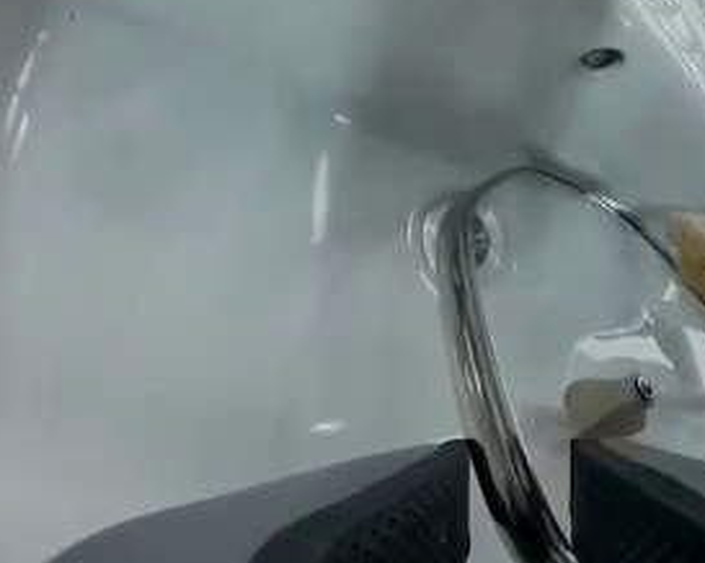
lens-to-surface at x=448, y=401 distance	0.172 meters
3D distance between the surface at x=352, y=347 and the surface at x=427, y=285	0.044 meters
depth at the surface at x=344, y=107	0.171 meters
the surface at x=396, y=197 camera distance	0.176 meters
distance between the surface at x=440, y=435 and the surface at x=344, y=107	0.152 meters
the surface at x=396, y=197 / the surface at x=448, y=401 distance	0.095 meters
